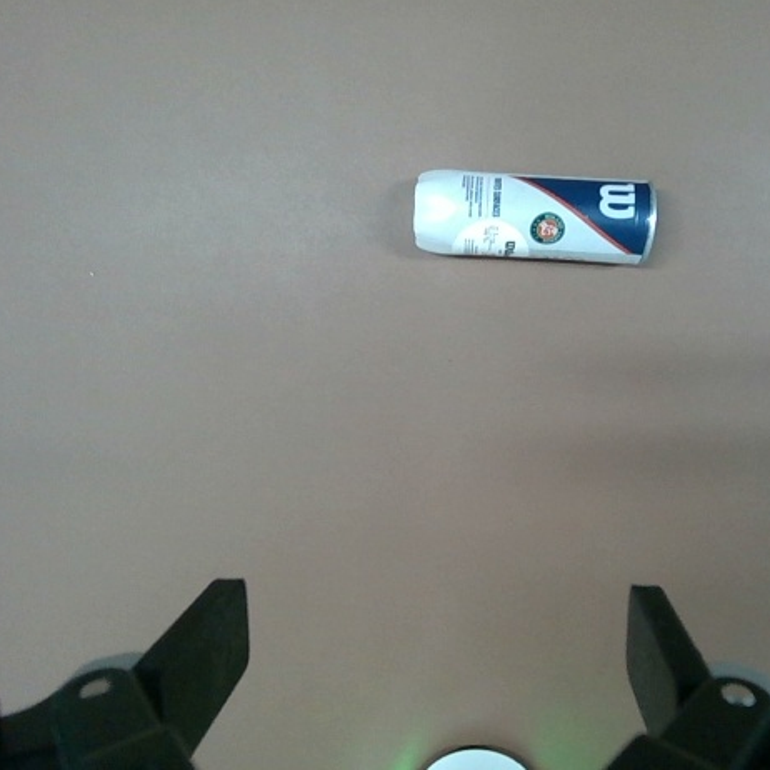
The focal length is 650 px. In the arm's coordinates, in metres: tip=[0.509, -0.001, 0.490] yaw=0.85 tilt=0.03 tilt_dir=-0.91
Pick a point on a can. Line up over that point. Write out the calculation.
Can: pixel (505, 215)
Going straight down, the gripper lands at: (473, 380)
Error right in the image ≈ 0.032 m
Error up in the image ≈ 0.153 m
Image right, in the arm's axes = (cos(yaw), sin(yaw)) = (cos(0.85), sin(0.85)) = (0.660, 0.751)
Image up, in the arm's axes = (-sin(yaw), cos(yaw)) = (-0.751, 0.660)
Move = error right × image right + error up × image up = 0.032 × (0.660, 0.751) + 0.153 × (-0.751, 0.660) = (-0.094, 0.125) m
New position = tip + move = (0.509, -0.001) + (-0.094, 0.125) = (0.415, 0.124) m
Length of the move = √((-0.094)² + 0.125²) = 0.156 m
Lined up before moving (within 0.02 m)? 0.156 ≥ 0.02, so no
